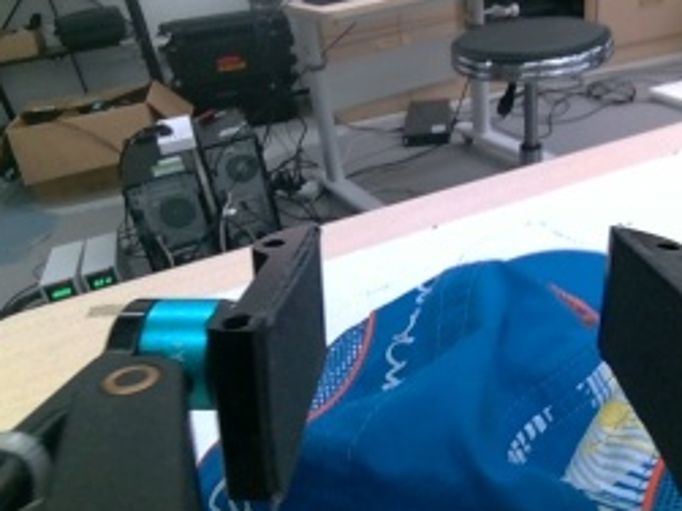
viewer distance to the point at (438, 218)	1.4 ft.
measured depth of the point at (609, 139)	6.5 ft.
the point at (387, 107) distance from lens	8.6 ft.
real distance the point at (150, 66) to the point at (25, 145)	2.1 ft.
